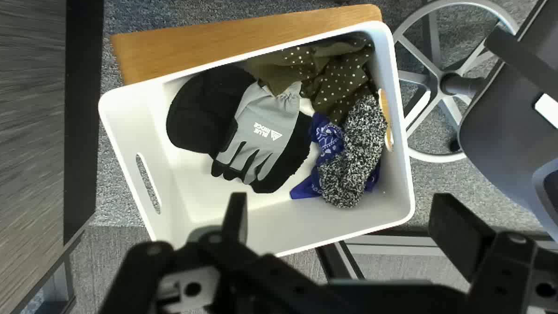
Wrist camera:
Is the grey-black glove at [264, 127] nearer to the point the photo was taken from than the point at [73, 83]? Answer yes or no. yes
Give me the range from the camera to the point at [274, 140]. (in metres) 0.565 m
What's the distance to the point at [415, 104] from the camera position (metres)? 1.183 m
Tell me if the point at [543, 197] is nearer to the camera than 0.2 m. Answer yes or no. no
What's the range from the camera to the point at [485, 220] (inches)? 62.0 in
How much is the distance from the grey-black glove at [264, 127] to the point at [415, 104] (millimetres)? 811 mm
